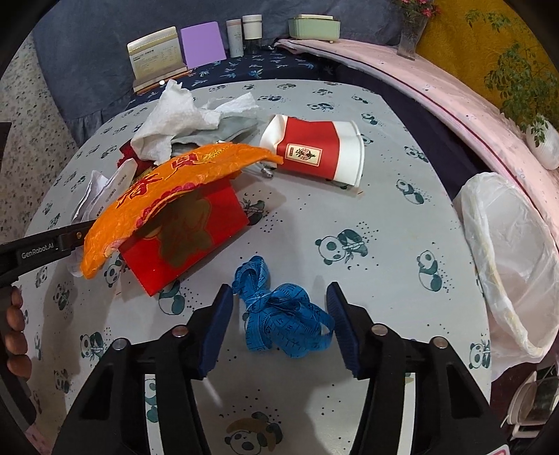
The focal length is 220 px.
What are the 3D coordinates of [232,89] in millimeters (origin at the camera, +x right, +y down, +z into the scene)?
(-92, -279, 338)

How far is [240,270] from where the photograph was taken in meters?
0.133

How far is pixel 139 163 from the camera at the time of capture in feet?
0.641

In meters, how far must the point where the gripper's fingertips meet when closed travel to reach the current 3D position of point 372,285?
0.061

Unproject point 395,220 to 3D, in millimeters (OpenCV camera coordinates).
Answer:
(95, -13, 161)

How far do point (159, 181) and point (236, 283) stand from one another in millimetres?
79

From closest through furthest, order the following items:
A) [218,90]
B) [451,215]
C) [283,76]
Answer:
[451,215] → [218,90] → [283,76]

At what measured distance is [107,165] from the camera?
238 mm

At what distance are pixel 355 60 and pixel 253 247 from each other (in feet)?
1.867

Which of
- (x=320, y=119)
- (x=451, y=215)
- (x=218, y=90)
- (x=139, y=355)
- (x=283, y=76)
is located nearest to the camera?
(x=139, y=355)

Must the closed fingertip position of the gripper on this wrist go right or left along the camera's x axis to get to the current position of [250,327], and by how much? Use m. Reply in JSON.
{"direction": "left", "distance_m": 0.018}

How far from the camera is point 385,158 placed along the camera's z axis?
0.682 feet

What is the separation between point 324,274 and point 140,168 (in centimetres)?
21.7

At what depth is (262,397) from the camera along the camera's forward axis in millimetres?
100

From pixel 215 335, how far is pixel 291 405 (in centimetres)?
6.6

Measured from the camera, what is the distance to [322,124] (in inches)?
7.54

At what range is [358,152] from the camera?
15.7 centimetres

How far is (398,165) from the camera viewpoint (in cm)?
20.2

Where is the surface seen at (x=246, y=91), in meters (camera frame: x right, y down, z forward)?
(-0.062, -0.258, 0.324)

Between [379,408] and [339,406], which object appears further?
[339,406]

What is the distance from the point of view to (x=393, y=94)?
462 millimetres

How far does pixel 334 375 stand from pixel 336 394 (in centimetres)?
1.3

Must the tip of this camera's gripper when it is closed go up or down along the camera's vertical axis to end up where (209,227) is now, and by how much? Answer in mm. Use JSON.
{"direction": "up", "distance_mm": 42}

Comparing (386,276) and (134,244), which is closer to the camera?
(134,244)

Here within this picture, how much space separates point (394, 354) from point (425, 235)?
0.130 metres

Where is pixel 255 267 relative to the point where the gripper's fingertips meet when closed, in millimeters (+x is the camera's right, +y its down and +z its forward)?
(-17, -17, 3)

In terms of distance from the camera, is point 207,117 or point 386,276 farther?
point 207,117
